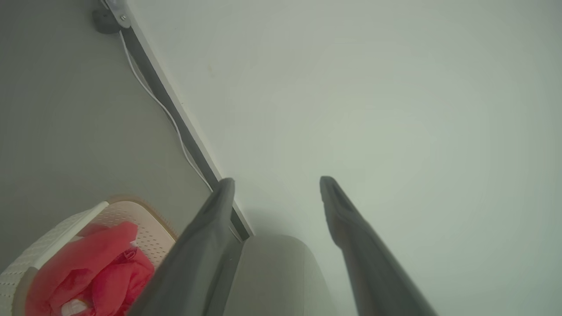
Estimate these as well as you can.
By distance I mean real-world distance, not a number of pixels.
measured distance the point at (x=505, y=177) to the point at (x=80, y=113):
1180 mm
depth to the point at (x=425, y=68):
533 mm
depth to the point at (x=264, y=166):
772 mm
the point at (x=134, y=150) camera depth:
567 mm
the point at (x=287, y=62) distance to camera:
577 mm
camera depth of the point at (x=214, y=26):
556 mm
